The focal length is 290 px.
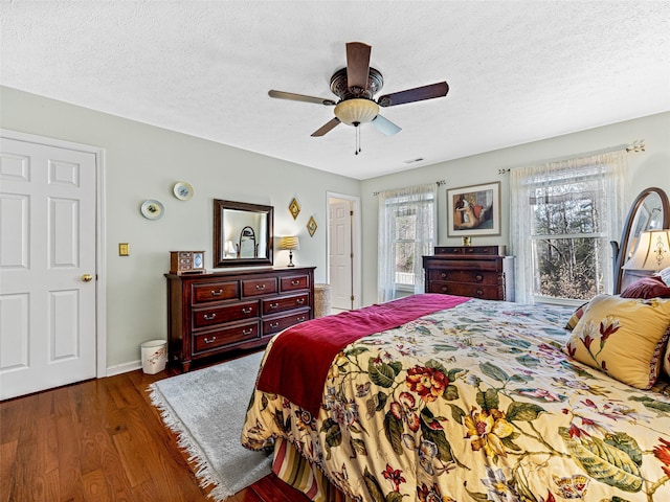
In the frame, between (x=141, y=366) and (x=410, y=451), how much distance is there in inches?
120

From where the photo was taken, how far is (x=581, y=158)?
3.26 m

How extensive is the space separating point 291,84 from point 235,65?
44cm

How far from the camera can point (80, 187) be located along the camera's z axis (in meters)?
2.68

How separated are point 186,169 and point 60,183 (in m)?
1.13

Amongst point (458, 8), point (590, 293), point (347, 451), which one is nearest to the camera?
point (347, 451)

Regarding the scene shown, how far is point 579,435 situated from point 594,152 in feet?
12.3

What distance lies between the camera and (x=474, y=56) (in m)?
2.02

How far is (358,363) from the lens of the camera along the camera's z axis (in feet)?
4.06

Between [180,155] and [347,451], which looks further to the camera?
[180,155]

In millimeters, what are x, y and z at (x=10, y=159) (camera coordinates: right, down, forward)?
(-2692, -761, 2375)

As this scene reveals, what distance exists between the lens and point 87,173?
2.72 m

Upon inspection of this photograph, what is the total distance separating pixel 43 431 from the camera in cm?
192

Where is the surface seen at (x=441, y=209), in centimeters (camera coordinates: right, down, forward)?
(165, -64, 445)

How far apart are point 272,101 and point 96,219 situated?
204cm

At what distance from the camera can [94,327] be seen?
108 inches

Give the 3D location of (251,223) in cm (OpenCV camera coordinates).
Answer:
(-114, -38, 392)

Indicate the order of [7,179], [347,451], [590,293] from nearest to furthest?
[347,451] < [7,179] < [590,293]

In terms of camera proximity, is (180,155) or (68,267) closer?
(68,267)

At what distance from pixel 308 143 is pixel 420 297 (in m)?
2.36

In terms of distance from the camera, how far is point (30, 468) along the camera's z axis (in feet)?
5.23

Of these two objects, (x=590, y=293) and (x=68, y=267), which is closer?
(x=68, y=267)

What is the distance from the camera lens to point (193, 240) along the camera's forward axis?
340cm
